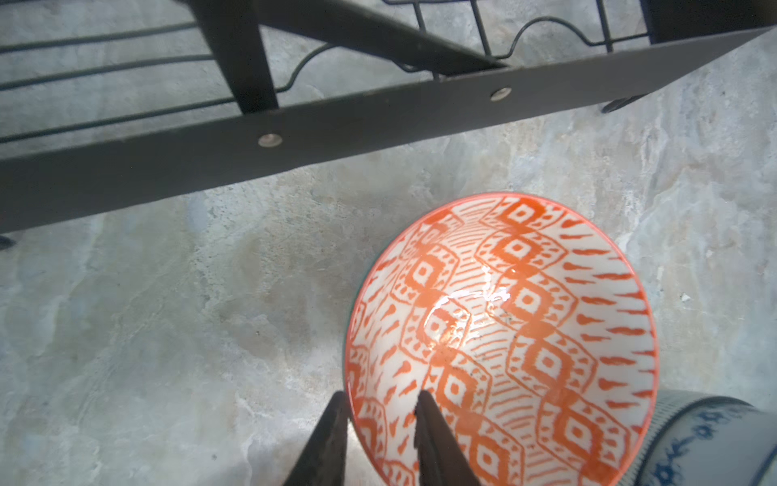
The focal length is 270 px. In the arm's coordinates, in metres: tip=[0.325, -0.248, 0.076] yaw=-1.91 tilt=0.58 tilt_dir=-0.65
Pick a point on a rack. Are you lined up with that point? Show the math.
Rack: at (63, 184)
Going straight down, the gripper lands at: (376, 385)
Error right in the image ~ -0.103 m
Error up in the image ~ 0.069 m
Image right, in the arm's axes = (cos(yaw), sin(yaw)) = (cos(-1.91), sin(-1.91)) = (-0.333, -0.943)
Image up, in the arm's axes = (-sin(yaw), cos(yaw)) = (0.943, -0.333)
Move = error right * image right + error up * image up = -0.103 * (-0.333, -0.943) + 0.069 * (0.943, -0.333) = (0.099, 0.074) m
New position = tip + move = (0.325, -0.248) + (0.099, 0.074) = (0.424, -0.174) m
Distance to move = sqrt(0.099**2 + 0.074**2) = 0.124 m
Lined up (within 0.02 m)? 0.124 >= 0.02, so no
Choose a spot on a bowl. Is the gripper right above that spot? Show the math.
Bowl: at (503, 316)
Going straight down, the gripper lands at: (376, 385)
Error right in the image ~ 0.071 m
Error up in the image ~ 0.021 m
Image right, in the arm's axes = (cos(yaw), sin(yaw)) = (cos(-1.91), sin(-1.91)) = (-0.333, -0.943)
Image up, in the arm's axes = (-sin(yaw), cos(yaw)) = (0.943, -0.333)
Move = error right * image right + error up * image up = 0.071 * (-0.333, -0.943) + 0.021 * (0.943, -0.333) = (-0.004, -0.074) m
New position = tip + move = (0.325, -0.248) + (-0.004, -0.074) = (0.321, -0.322) m
Distance to move = sqrt((-0.004)**2 + (-0.074)**2) = 0.074 m
Lined up (within 0.02 m)? 0.074 >= 0.02, so no
